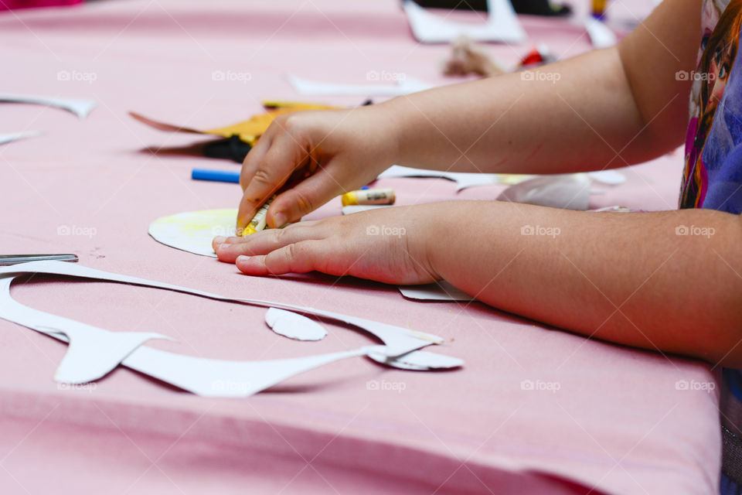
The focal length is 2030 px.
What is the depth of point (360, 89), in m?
1.631
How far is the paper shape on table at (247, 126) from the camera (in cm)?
128.6
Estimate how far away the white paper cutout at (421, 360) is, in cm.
97.1
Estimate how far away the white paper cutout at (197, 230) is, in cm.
112.0
